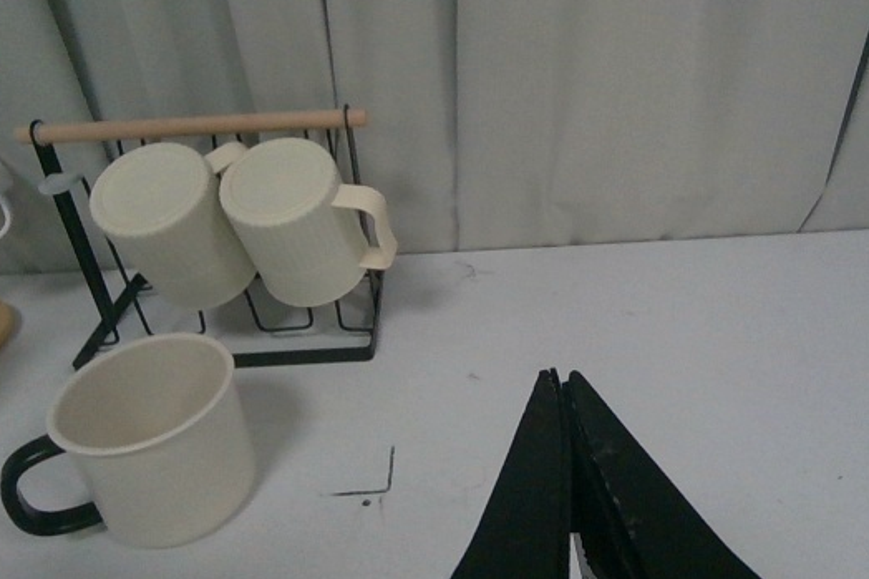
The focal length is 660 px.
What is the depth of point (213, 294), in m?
0.464
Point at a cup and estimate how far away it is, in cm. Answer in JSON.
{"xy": [156, 442], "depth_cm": 32.9}
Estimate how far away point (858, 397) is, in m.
0.465
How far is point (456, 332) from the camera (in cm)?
54.1
